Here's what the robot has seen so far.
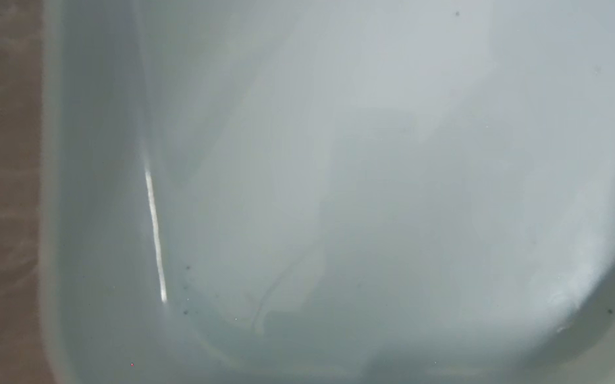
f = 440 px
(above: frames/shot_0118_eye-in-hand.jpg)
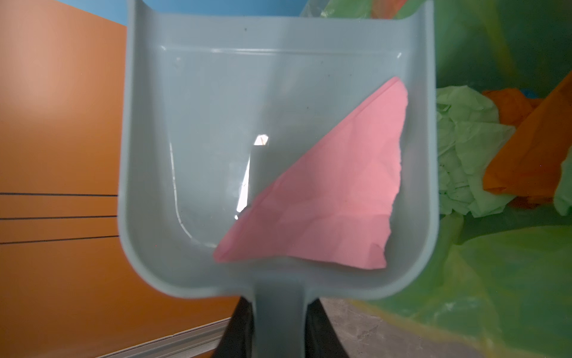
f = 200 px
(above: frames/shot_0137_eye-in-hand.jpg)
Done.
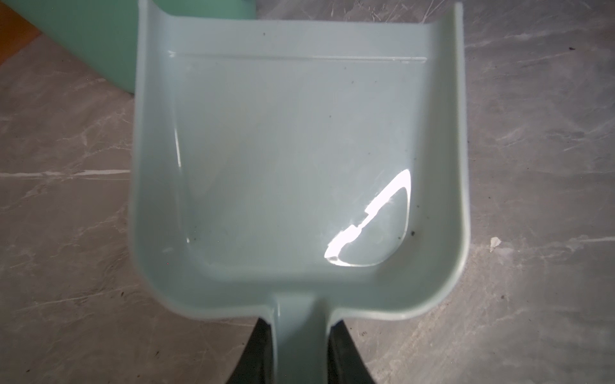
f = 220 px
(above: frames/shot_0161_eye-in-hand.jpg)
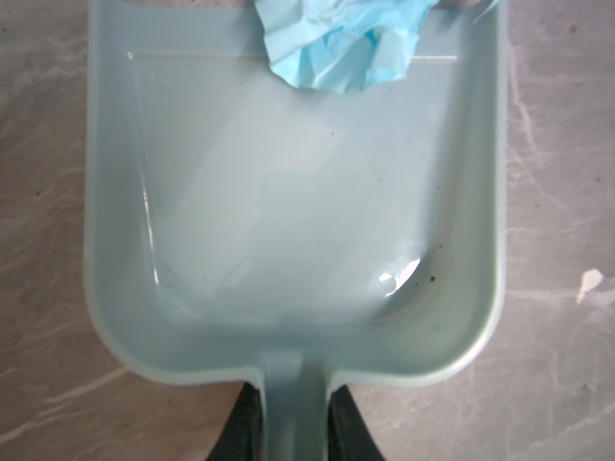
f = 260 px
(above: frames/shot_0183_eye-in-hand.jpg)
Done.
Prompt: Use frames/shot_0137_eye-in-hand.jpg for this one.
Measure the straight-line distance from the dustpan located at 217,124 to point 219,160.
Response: approximately 1.6 cm

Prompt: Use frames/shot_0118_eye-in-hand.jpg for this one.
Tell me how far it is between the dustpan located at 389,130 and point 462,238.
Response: approximately 2.7 cm

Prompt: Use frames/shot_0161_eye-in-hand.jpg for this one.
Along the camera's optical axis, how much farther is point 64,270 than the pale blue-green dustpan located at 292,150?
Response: approximately 11.2 cm

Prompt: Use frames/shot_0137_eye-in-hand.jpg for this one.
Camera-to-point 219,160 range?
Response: approximately 9.6 cm

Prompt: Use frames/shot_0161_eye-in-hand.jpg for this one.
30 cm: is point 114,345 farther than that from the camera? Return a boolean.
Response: false

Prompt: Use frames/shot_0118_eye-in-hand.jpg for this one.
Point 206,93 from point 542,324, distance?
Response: approximately 8.5 cm

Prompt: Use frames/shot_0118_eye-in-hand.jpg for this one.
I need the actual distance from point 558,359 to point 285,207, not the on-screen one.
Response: approximately 6.7 cm

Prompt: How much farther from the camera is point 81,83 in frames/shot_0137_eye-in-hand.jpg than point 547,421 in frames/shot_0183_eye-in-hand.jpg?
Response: 11.2 cm

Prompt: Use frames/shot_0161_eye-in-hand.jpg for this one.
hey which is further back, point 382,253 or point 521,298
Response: point 521,298

